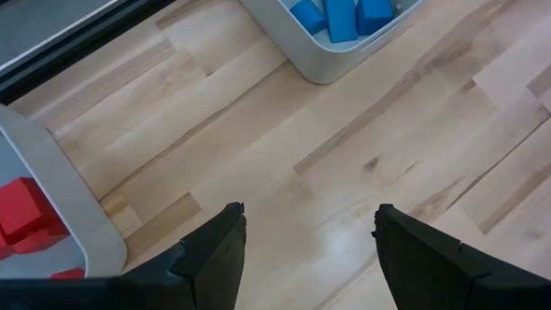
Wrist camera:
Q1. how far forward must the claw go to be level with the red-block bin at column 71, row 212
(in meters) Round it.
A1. Approximately 0.10 meters.

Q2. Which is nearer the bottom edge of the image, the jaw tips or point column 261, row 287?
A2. Point column 261, row 287.

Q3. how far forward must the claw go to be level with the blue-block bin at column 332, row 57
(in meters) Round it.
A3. Approximately 0.17 meters.

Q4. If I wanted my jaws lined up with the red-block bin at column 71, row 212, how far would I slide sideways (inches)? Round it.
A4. 7 inches to the left.

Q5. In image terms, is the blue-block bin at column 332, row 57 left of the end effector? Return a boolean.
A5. False

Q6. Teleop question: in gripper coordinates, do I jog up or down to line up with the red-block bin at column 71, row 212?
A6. Down.

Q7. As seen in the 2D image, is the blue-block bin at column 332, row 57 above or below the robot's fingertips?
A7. Above.

